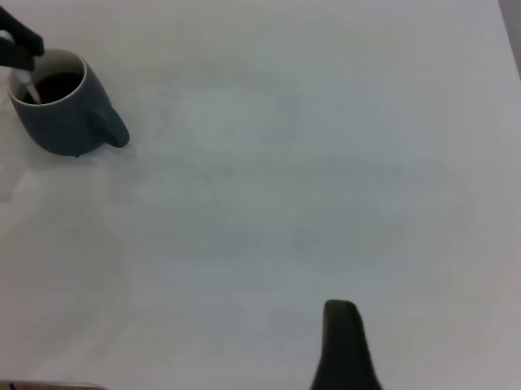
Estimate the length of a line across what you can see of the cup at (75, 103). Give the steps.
True span: about 9.2 cm
Endpoints: (27, 131), (103, 88)
Span in pixels = sqrt((103 - 27)^2 + (131 - 88)^2) = 87 px
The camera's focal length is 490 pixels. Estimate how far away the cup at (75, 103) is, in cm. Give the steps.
Distance = focal length * true span / span in pixels = 490 * 9.2 / 87 = 51.8 cm
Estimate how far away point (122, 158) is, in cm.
56.6
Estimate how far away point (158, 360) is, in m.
0.457
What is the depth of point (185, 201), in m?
0.539
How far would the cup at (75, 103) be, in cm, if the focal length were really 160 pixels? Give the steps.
Distance = focal length * true span / span in pixels = 160 * 9.2 / 87 = 16.9 cm
